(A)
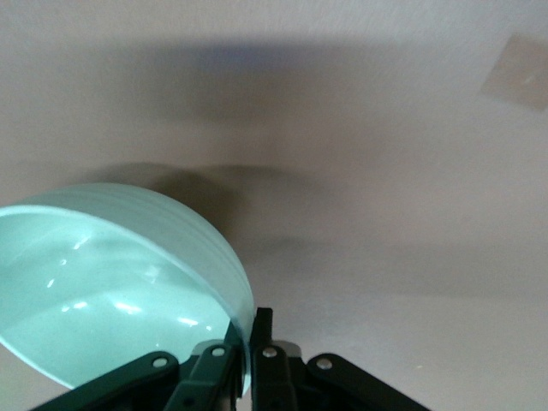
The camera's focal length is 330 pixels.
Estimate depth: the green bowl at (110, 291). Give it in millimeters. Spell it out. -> One hundred eighty-seven millimetres.
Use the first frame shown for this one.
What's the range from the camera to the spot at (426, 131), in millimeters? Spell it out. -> One hundred fifty-two millimetres.
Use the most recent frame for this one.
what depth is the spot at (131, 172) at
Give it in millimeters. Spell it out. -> One hundred seventy-eight millimetres.
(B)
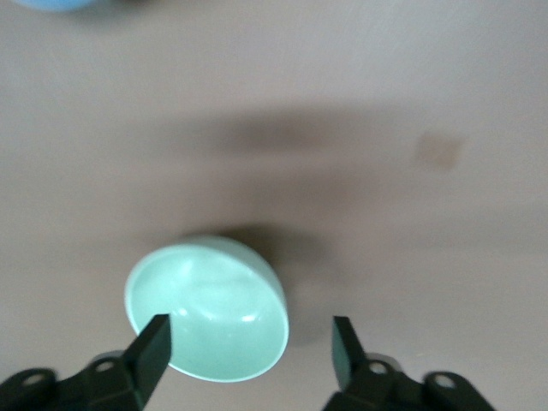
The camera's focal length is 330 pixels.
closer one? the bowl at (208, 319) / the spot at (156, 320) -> The spot at (156, 320).
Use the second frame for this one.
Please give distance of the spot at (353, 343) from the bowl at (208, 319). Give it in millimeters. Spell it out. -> One hundred ninety-eight millimetres.
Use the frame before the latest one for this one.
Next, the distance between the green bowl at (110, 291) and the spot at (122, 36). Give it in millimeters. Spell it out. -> One hundred thirty-three millimetres.
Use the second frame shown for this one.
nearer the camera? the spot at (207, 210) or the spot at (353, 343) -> The spot at (353, 343).
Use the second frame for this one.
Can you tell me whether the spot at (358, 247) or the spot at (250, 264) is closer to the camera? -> The spot at (250, 264).
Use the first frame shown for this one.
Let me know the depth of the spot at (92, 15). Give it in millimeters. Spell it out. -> One hundred forty-two millimetres.
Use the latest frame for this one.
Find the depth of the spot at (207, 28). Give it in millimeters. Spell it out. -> Two hundred twenty-six millimetres.
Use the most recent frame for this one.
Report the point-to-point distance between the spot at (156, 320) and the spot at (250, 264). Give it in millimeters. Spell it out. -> Ninety-three millimetres.
